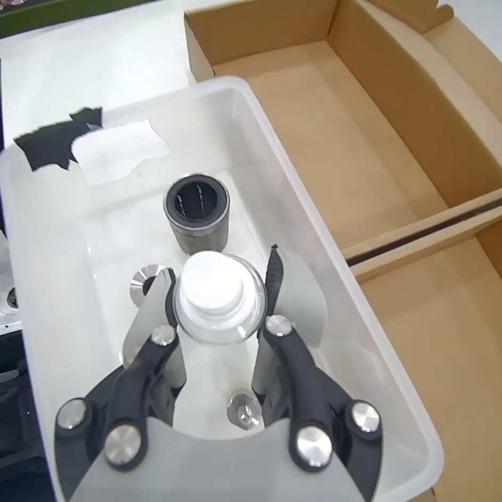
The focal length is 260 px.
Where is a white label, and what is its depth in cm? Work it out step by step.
Location: (118, 149)
Endpoints: (81, 168), (155, 131)
Apparent size = sqrt((155 - 81)^2 + (168 - 131)^2) = 83 px
Physical size ≈ 7.4 cm
Depth = focal length * physical size / apparent size = 260 * 7.4 / 83 = 23.2 cm
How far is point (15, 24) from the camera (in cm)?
59.8
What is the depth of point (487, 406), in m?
0.211
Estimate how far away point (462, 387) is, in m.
0.216
